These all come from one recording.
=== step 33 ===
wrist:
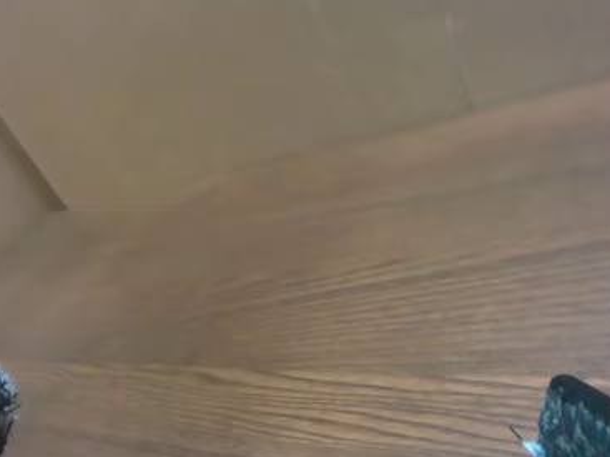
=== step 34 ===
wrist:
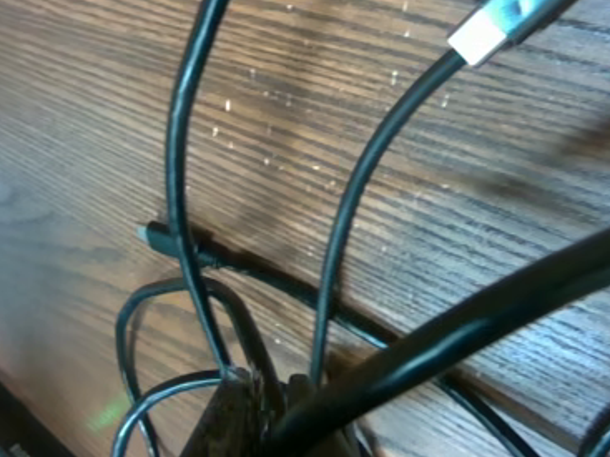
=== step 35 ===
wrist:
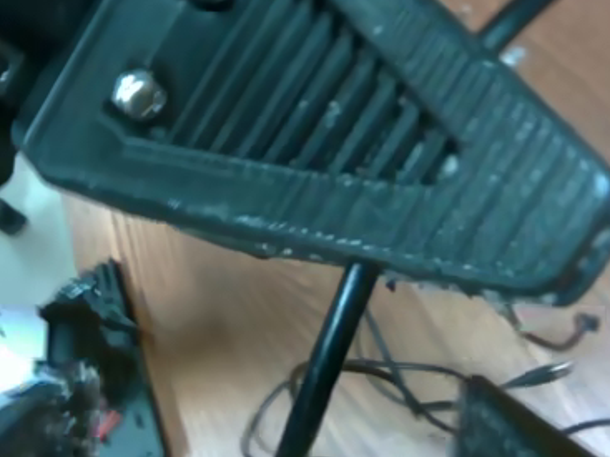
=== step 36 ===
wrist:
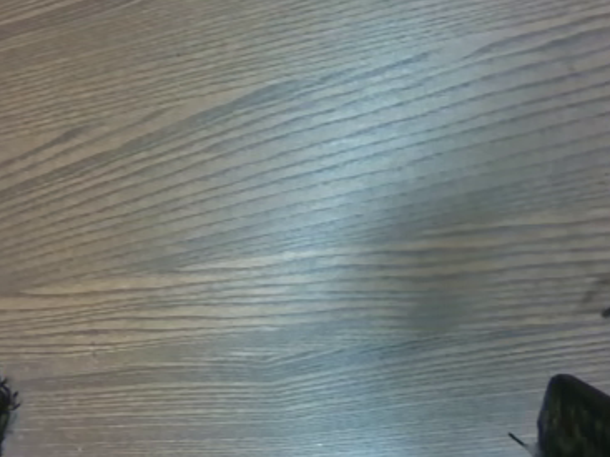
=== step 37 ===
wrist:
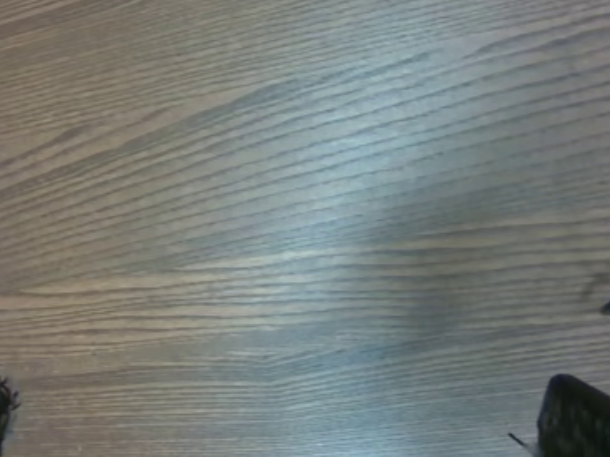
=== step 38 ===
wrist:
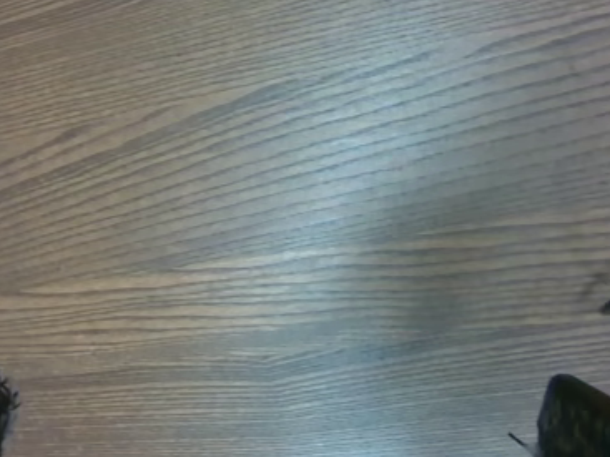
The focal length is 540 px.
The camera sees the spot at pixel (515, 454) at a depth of 0.374 m.
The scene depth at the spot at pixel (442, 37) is 0.355 m.
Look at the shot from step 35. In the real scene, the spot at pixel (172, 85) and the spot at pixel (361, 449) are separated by 0.489 m, point to point.
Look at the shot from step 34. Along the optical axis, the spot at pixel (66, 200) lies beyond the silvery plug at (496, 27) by 0.137 m.
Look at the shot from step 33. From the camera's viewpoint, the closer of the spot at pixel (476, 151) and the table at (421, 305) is the table at (421, 305).
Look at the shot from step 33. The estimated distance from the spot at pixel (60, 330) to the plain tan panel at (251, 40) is 0.433 m.
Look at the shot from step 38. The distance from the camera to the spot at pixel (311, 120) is 0.376 m.
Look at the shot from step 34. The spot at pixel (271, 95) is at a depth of 0.144 m.
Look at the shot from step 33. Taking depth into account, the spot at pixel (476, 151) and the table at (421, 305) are 0.213 m apart.
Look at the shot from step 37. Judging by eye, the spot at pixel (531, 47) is 0.347 m from the camera.
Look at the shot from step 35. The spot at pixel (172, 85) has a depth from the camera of 0.079 m.
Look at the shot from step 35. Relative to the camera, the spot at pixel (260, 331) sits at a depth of 0.587 m.
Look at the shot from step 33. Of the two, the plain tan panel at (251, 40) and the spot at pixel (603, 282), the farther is the plain tan panel at (251, 40).
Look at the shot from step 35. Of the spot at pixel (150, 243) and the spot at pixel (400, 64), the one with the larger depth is the spot at pixel (150, 243).
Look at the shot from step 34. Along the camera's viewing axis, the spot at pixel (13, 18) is 0.202 m out.
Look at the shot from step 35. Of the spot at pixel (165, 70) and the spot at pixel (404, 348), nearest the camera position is the spot at pixel (165, 70).
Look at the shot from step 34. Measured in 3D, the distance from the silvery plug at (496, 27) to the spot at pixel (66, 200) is 0.198 m.
